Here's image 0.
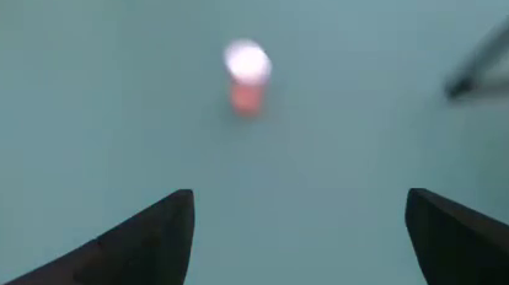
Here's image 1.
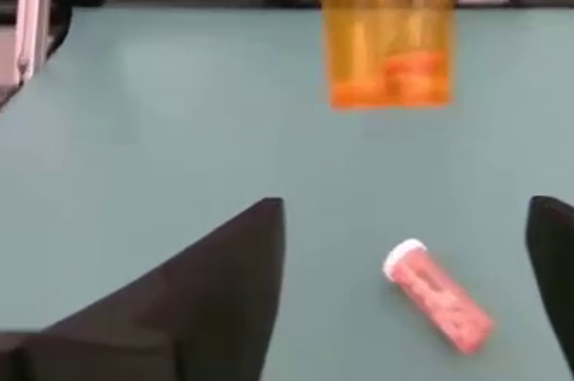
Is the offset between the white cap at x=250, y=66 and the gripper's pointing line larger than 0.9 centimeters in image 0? Yes
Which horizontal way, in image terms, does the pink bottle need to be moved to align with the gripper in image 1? Left
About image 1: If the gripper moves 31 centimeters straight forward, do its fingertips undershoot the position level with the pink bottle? No
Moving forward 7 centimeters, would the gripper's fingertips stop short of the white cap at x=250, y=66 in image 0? Yes
